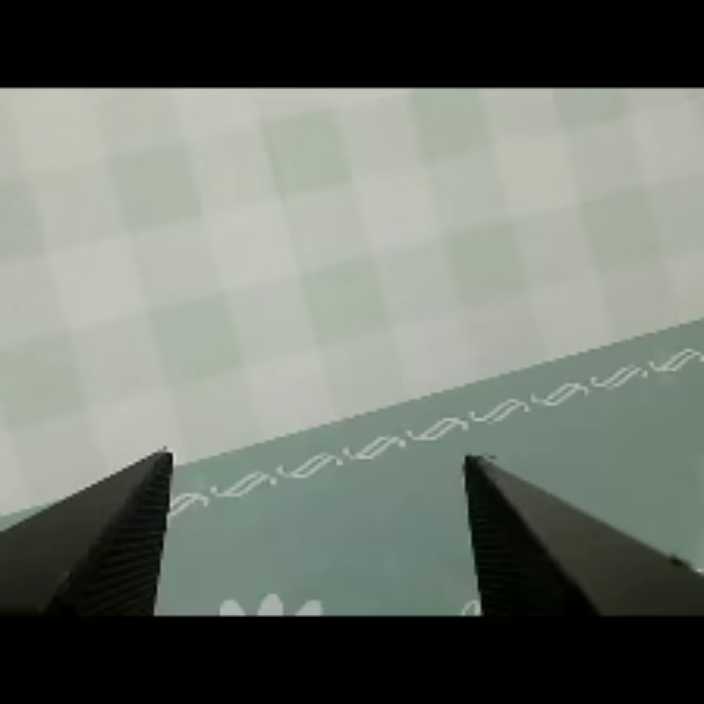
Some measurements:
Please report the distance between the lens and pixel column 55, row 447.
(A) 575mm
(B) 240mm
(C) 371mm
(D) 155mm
C
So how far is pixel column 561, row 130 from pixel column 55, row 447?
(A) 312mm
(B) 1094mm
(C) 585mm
A
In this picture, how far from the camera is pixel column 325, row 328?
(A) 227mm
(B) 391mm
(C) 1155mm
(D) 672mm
B
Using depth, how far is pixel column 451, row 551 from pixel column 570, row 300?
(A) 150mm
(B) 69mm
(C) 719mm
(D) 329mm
A
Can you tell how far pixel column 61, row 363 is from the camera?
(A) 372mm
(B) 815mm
A
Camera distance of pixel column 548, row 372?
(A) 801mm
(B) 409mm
B
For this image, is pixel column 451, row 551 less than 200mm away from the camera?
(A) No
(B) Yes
A
